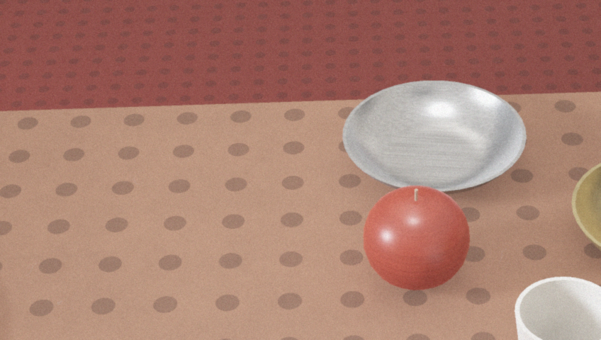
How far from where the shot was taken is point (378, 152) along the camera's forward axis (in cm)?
132.0

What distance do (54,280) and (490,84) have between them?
4.665ft

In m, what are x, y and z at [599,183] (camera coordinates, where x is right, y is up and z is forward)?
(0.248, -0.011, 1.246)

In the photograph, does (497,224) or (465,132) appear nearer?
(497,224)

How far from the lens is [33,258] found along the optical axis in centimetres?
124.1

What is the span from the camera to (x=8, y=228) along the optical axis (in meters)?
1.27

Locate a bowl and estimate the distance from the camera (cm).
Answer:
(434, 136), 133.8 cm

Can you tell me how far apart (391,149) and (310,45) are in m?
1.33

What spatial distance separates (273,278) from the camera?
1208 mm

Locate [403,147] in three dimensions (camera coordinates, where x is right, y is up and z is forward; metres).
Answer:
(0.091, 0.020, 1.327)

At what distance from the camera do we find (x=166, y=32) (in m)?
2.69

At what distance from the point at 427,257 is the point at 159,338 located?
21.6cm

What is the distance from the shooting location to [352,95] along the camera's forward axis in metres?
2.52

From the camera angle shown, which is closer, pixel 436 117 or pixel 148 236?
pixel 148 236

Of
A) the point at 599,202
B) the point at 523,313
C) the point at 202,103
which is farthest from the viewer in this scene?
the point at 202,103

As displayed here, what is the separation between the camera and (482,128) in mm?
1334

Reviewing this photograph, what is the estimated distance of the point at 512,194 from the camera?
1.28 m

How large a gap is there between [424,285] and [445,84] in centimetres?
26.1
